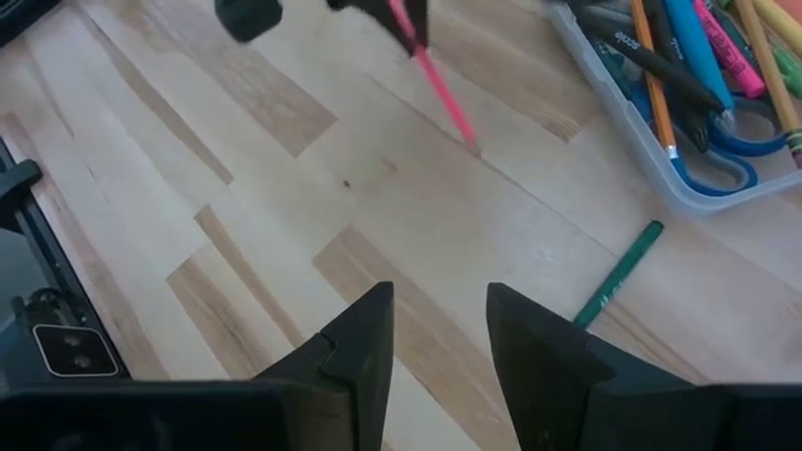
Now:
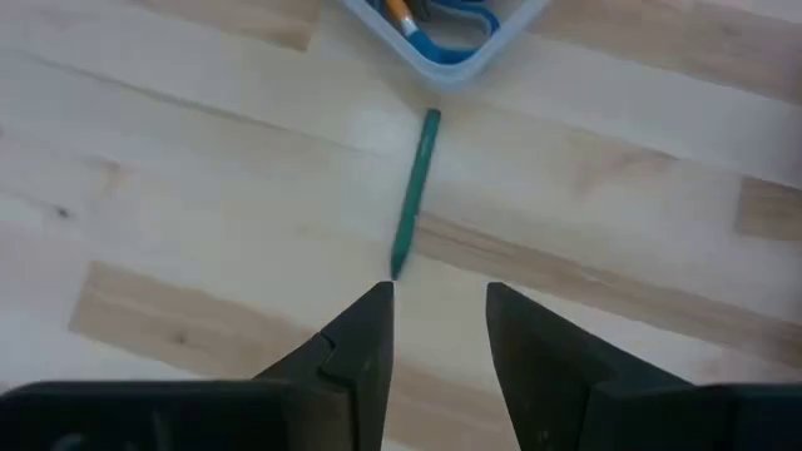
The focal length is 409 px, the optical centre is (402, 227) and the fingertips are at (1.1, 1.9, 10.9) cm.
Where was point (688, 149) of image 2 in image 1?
out of view
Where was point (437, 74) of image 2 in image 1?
[683, 195]
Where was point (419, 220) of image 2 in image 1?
[609, 304]
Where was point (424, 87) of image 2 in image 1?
[660, 200]
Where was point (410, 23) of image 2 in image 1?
[673, 151]
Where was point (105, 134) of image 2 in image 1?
[397, 144]
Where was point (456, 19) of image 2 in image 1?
[714, 163]
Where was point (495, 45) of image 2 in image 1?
[746, 197]
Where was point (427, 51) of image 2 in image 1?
[682, 176]
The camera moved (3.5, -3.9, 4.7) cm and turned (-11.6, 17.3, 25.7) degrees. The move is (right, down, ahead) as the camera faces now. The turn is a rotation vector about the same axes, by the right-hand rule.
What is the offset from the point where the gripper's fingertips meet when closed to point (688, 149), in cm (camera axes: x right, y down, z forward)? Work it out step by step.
Same point in image 1: out of view, so can't triangulate
Depth by eye ≈ 20.8 cm
Right of the camera ≈ 14.8 cm
Down from the camera ≈ -4.0 cm
From the fingertips = (right, down, depth) − fingertips = (14.8, -4.0, 20.8) − (1.1, 1.9, 10.9) = (13.7, -5.9, 9.9) cm
Between the fingers? no
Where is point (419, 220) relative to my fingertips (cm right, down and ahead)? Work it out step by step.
Same point in image 1: (609, 304)
Lens distortion: small
Corrected for the turn = (609, 304) rotated by (11.6, -17.3, -25.7) degrees = (468, 157)
Shift in y = 157 − 220 = -63 px
Pixels from centre = 157 − 227 = -70 px
Depth = (focal length × move down − pixels from centre × move ahead) / shift = (409 × (-3.9) − (-70) × 4.7) / (-63) = (-1595.1 − (-329)) / (-63) = -1266.1 / (-63) = 20.1 cm
Right of the camera = (x − centre x) × depth / focal length = (419 − 402) × 20.1 / 409 = 0.8 cm
Down from the camera = (y − centre y) × depth / focal length = (220 − 227) × 20.1 / 409 = -0.3 cm
From the fingertips = (right, down, depth) − fingertips = (0.8, -0.3, 20.1) − (1.1, 1.9, 10.9) = (-0.3, -2.2, 9.2) cm
Between the fingers? no
